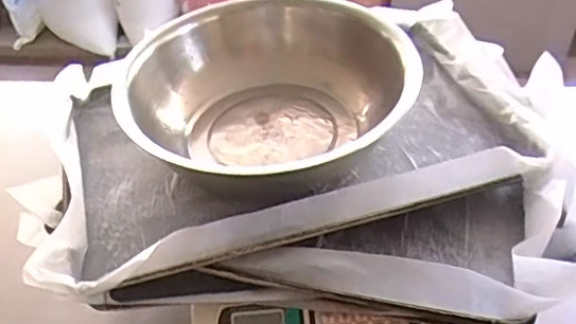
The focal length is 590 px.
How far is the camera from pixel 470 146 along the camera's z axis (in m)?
0.804

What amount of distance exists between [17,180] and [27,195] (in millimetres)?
449

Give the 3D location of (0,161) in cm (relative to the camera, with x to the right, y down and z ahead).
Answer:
(-59.0, -0.1, 119.0)

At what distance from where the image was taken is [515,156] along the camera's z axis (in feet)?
2.380

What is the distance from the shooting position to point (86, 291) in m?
0.640

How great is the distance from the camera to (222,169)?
63.8 cm

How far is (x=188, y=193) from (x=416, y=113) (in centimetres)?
35.6

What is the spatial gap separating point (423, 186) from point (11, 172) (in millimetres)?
849

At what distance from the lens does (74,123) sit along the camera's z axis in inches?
35.69

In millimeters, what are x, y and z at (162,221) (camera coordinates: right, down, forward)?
(-160, 77, 750)

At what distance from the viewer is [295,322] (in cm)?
79.7

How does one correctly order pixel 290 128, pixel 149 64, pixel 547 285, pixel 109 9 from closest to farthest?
pixel 547 285, pixel 149 64, pixel 290 128, pixel 109 9

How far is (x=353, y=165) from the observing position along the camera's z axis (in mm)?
780

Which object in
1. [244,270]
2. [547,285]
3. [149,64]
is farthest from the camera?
[149,64]

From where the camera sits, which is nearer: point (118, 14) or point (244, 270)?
point (244, 270)

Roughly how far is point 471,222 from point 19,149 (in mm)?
901

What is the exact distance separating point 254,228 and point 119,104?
237 mm

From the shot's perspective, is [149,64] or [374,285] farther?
[149,64]

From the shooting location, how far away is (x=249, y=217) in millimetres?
691

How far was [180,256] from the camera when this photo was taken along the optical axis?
66.5 centimetres

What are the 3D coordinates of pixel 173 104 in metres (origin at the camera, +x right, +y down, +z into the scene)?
(-0.159, -0.080, 0.815)

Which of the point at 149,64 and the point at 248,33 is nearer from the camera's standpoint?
the point at 149,64

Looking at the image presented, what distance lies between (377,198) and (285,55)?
0.954 feet
